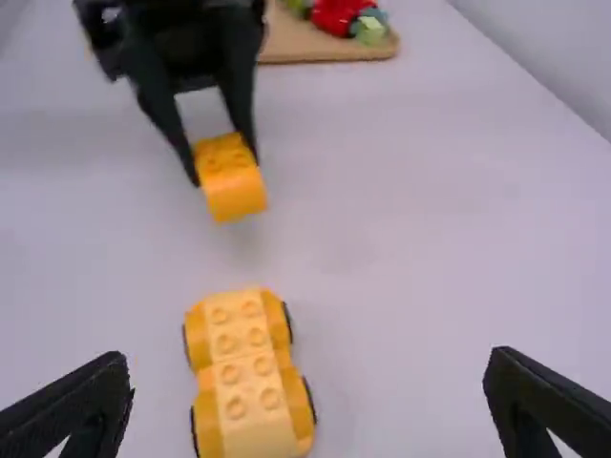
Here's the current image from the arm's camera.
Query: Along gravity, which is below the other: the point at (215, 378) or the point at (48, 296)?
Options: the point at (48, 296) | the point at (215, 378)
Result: the point at (48, 296)
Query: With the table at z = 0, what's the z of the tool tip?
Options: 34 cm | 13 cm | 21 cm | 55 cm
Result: 13 cm
